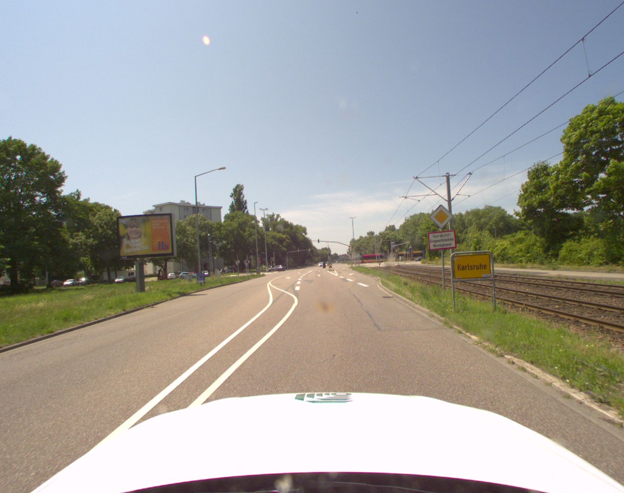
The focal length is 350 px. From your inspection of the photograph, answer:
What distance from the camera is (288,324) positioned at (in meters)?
8.65

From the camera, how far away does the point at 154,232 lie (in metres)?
23.3

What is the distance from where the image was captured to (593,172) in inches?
905

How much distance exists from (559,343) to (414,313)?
4.72 metres

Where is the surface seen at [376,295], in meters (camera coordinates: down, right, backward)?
(2.13, 2.81, -14.96)

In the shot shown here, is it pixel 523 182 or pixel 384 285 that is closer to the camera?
pixel 384 285

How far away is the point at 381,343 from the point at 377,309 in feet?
15.3

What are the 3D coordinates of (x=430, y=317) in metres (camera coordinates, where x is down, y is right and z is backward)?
(1.84, 3.09, -8.90)

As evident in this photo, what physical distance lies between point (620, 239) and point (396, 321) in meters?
22.3

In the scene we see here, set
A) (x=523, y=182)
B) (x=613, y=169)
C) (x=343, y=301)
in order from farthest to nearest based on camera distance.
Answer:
(x=523, y=182)
(x=613, y=169)
(x=343, y=301)

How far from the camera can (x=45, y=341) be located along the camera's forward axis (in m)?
8.40

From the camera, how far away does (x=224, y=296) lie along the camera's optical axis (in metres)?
19.6

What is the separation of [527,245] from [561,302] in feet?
89.3

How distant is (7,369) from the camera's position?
231 inches

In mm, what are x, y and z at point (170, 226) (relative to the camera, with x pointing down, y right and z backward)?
(-1259, -9375, -23358)

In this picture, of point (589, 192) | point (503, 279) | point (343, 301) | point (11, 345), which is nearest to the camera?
point (11, 345)

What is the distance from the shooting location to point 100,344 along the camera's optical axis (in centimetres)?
750

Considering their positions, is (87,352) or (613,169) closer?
(87,352)

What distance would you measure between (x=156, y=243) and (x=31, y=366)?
1762cm

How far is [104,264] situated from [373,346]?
66869 millimetres

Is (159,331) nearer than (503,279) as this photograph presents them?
Yes

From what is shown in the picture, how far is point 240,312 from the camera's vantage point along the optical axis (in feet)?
38.0

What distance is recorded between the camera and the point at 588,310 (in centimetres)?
875
